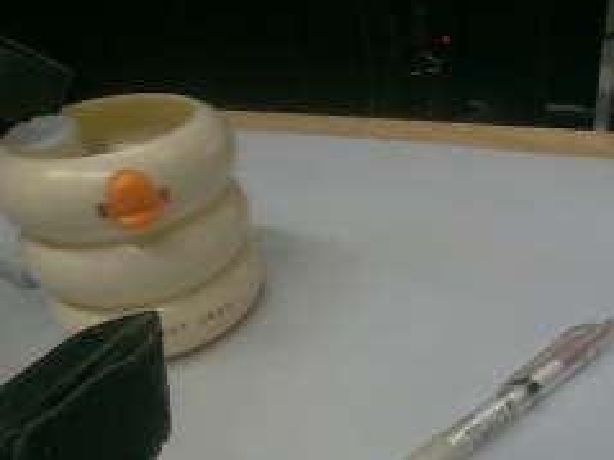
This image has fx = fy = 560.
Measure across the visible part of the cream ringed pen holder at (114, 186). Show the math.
Real size ≈ 9.5 cm
Edges: (21, 251), (244, 202)
Size in pixels = sqrt((244 - 21)^2 + (251 - 202)^2) = 228 px
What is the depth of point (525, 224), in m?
0.323
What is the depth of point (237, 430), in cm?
22.5
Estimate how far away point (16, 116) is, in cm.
20.8
